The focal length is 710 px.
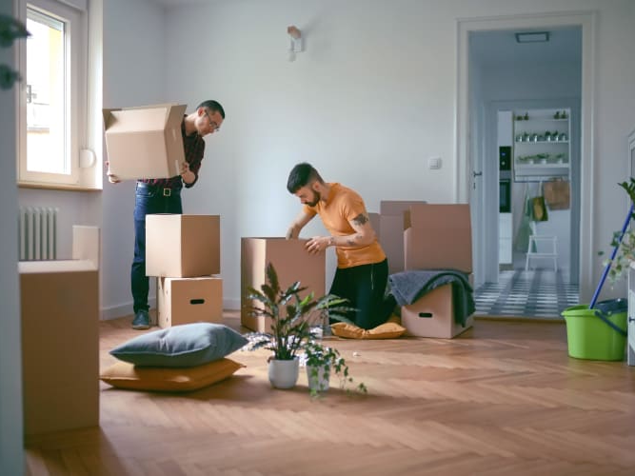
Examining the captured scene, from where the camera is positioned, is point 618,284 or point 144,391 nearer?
point 144,391

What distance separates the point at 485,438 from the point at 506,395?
57cm

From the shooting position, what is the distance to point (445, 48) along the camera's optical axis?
4.84m

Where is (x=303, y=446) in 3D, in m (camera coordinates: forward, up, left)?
(2.04, -0.60, 0.04)

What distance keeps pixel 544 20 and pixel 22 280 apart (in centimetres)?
384

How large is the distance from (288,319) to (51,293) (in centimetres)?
88

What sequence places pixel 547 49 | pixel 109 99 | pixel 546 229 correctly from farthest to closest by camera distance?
1. pixel 546 229
2. pixel 547 49
3. pixel 109 99

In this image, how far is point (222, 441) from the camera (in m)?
2.09

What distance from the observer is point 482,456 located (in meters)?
1.95

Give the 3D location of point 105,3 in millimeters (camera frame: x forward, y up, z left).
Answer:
(4580, 1518, 1373)

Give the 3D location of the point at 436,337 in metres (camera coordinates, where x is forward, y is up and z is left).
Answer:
(4.04, -0.57, -0.68)

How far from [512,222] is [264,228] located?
5866mm

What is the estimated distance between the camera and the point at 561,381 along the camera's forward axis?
9.48 feet

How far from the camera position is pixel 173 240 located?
13.3ft

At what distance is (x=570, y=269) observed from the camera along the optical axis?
26.0 feet

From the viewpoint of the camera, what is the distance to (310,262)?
13.4ft

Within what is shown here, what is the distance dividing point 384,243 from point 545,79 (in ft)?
12.6

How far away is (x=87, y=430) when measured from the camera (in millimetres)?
2161

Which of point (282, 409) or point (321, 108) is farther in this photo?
point (321, 108)

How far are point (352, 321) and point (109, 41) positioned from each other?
2.42 meters

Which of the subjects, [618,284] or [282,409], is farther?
[618,284]

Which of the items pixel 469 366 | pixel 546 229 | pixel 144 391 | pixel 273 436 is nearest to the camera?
pixel 273 436

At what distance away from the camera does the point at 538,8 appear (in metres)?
4.66
